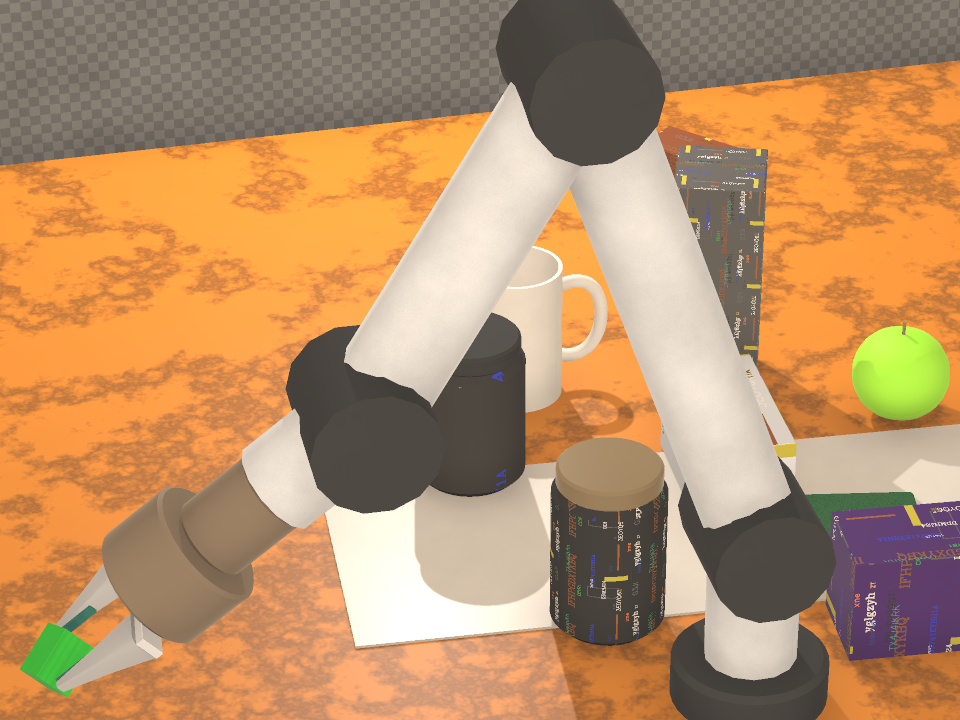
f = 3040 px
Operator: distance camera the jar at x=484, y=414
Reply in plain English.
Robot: Judging by eye, the jar at x=484, y=414 is 2.15 meters from the camera.
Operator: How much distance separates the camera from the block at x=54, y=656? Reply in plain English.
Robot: The block at x=54, y=656 has a depth from the camera of 1.84 meters.
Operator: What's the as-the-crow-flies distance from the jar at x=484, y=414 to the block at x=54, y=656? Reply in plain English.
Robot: The real-world distance between the jar at x=484, y=414 and the block at x=54, y=656 is approximately 0.43 meters.
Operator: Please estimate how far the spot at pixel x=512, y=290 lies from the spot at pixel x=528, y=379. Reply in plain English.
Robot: Going straight from the spot at pixel x=512, y=290 to the spot at pixel x=528, y=379 covers 0.08 meters.
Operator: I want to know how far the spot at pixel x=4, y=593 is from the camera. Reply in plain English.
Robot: The spot at pixel x=4, y=593 has a depth from the camera of 2.09 meters.
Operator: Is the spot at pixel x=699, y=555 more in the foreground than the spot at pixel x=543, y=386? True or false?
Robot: True
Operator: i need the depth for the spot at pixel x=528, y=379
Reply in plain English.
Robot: From where the picture was taken, the spot at pixel x=528, y=379 is about 2.28 meters away.
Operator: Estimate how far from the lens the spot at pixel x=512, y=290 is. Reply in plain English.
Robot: The spot at pixel x=512, y=290 has a depth from the camera of 2.24 meters.
